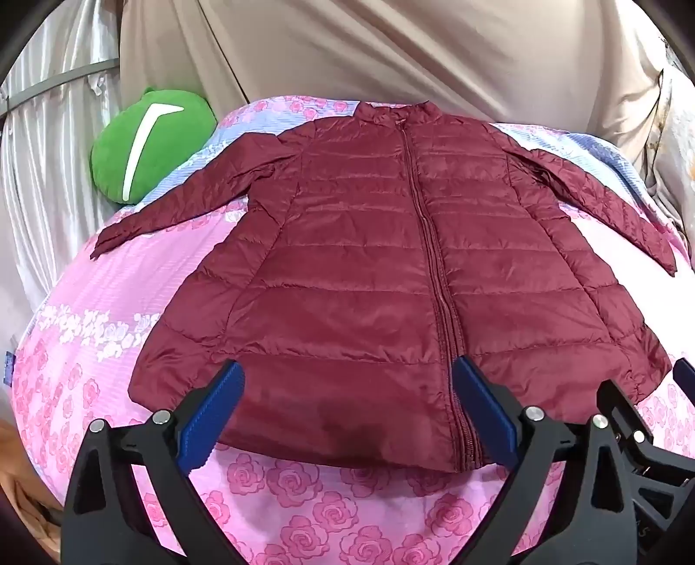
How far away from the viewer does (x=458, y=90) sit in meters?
0.475

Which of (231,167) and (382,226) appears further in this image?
(231,167)

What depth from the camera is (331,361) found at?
17.8cm

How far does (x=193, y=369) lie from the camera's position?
0.598ft

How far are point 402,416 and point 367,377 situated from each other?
35 millimetres

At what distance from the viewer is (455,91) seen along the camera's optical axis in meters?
0.481

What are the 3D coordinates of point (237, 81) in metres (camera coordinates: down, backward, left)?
(-0.510, -0.496, 0.278)

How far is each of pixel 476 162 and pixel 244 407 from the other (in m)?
0.481

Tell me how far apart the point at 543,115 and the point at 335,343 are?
78.0 cm

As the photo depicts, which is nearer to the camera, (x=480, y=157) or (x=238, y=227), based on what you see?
(x=238, y=227)

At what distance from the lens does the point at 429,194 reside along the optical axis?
359 mm

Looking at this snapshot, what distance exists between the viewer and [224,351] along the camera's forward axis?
194 millimetres

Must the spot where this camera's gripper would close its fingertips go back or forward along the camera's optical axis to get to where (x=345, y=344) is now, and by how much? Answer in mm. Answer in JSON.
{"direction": "forward", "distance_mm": 57}

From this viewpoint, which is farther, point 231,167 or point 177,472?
point 231,167

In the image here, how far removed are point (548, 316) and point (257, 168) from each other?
46.7cm

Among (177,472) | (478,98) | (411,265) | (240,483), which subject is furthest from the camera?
(478,98)

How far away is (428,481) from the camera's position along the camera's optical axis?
13.3cm

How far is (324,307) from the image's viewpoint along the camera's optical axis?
0.217 metres

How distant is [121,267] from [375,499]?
461 mm

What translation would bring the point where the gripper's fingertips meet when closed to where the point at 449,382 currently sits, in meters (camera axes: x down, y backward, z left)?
(0.032, -0.031, -0.070)

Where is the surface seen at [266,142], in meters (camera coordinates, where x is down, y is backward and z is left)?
(-0.274, -0.458, 0.156)

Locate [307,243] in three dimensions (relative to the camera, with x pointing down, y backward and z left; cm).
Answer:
(-4.2, -28.6, 4.3)

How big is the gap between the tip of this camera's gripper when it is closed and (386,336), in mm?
67

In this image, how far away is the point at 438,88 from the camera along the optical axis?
0.481 meters

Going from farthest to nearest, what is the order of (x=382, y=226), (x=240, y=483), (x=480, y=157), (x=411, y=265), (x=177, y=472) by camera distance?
1. (x=480, y=157)
2. (x=382, y=226)
3. (x=411, y=265)
4. (x=240, y=483)
5. (x=177, y=472)

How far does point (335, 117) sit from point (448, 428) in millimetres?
596

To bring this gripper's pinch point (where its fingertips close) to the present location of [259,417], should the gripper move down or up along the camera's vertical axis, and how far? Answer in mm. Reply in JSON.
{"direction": "down", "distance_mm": 50}
